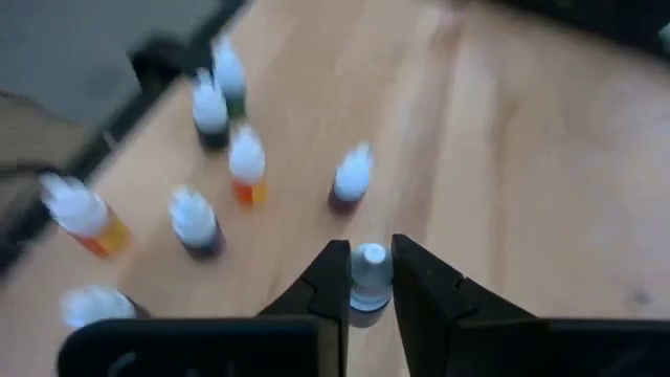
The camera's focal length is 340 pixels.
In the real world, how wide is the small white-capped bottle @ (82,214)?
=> 1.8 centimeters.
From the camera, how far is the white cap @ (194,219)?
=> 14.1 centimeters.
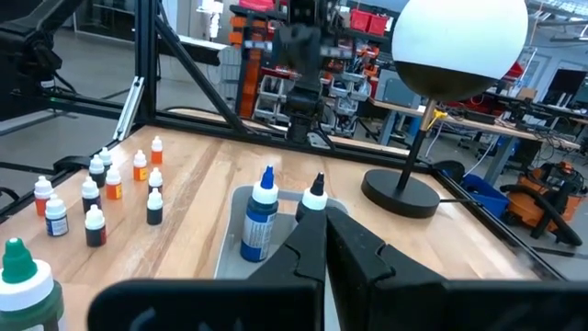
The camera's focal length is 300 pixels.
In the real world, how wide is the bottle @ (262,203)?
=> 3.2 centimeters.
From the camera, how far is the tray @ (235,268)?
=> 33.7 centimeters.
